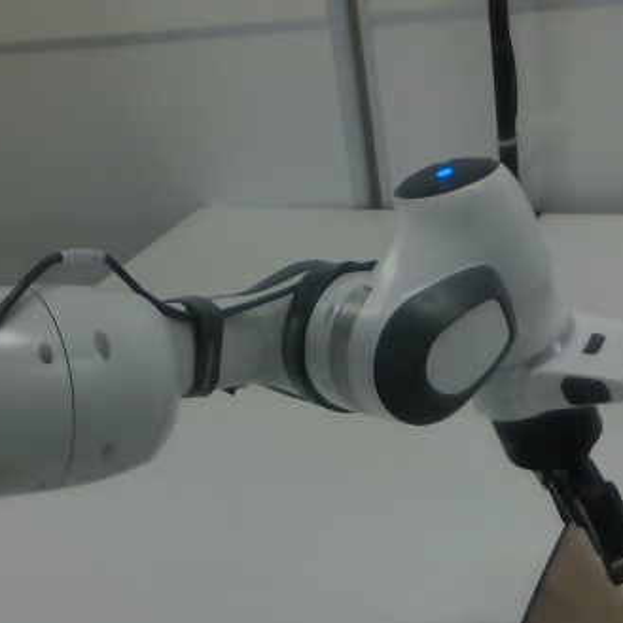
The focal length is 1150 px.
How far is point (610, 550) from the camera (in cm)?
83.0
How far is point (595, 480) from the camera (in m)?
0.838
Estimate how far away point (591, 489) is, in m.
0.823
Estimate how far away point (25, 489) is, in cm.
59.1
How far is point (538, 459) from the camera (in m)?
0.832
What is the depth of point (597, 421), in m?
0.835
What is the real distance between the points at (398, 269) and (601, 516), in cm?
24.3
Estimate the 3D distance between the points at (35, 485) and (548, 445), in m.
0.396
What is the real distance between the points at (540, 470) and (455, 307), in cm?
18.6
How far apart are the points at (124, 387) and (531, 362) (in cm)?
31.9
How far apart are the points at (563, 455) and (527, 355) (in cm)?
9.2
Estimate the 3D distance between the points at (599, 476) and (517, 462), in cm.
6.4
